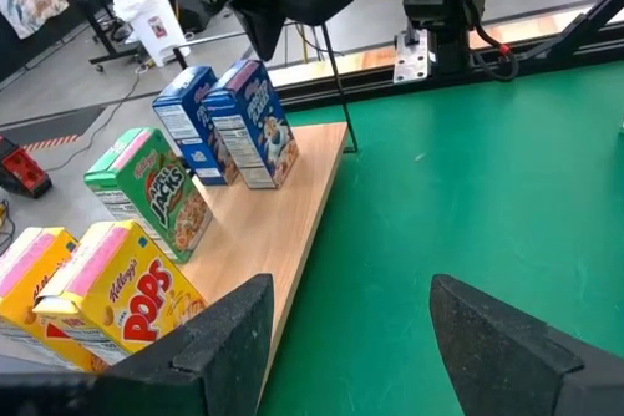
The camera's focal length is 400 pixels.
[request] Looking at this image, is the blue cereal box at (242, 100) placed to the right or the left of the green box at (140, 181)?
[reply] right
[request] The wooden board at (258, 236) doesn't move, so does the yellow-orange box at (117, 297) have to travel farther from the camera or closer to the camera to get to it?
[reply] farther
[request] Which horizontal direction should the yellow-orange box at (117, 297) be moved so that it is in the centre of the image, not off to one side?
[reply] right
